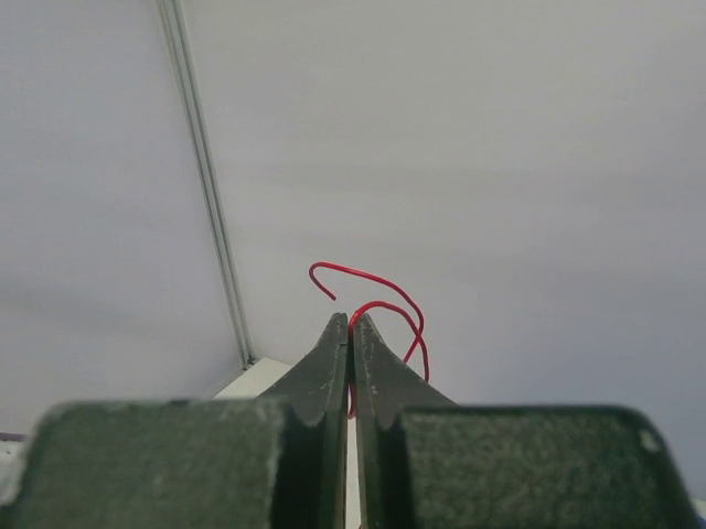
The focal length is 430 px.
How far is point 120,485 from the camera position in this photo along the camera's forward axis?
0.099 feet

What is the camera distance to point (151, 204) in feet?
3.150

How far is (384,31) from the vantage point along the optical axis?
725 millimetres

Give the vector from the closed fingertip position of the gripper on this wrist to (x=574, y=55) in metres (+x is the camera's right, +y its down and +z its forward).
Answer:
(0.311, -0.321, 0.452)

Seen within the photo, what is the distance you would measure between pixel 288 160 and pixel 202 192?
27.3 cm

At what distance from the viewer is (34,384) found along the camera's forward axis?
0.818m

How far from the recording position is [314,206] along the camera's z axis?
0.949m

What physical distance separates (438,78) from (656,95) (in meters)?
0.311

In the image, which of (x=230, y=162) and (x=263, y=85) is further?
(x=230, y=162)

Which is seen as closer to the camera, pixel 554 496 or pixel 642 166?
pixel 554 496

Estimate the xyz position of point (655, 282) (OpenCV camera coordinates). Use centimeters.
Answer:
(46.4, 1.9, 65.6)

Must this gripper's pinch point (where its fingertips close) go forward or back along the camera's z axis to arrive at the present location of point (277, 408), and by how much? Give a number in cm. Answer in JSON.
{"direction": "back", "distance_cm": 11.4}

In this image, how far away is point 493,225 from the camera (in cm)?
75.6

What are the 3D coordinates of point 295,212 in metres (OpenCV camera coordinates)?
(-0.136, -0.133, 0.985)

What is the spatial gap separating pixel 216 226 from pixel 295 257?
9.54 inches

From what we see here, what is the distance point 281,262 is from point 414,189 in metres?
0.414

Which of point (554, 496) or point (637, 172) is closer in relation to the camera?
point (554, 496)

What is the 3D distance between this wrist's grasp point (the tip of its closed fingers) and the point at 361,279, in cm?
80.6

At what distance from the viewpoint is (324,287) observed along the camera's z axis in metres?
1.024

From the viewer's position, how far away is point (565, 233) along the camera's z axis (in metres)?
0.698

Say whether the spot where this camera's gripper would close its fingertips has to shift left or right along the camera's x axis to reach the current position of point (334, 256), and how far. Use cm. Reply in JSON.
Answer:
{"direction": "left", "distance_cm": 4.3}

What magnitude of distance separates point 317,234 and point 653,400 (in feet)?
2.336

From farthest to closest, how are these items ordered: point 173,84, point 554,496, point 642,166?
point 173,84
point 642,166
point 554,496

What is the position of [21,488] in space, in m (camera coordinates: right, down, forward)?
(-0.024, 0.016, 0.030)

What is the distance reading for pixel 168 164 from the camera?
976 millimetres

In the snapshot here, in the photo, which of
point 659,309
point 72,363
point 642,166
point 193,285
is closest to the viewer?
point 642,166

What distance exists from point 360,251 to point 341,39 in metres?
0.411
